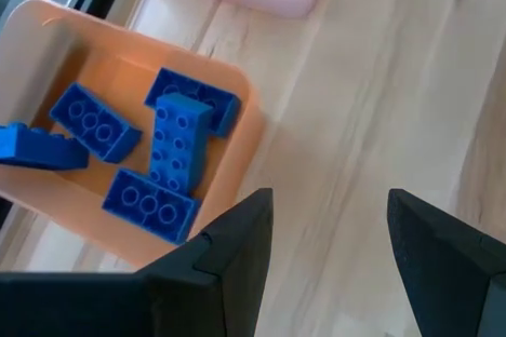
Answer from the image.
Query: The blue block near column 96, row 125 stays put; if you carried the blue studded plastic brick near column 14, row 146 there, would you move it right or left across the image?
Result: Right
Query: Direction in the image for moving the orange bin near column 60, row 46 to the blue block near column 96, row 125? Answer up or down.
Result: Down
Query: Judging by the image, which way, down or up, should the blue studded plastic brick near column 14, row 146 go to reach the orange bin near column 60, row 46?
Result: Up
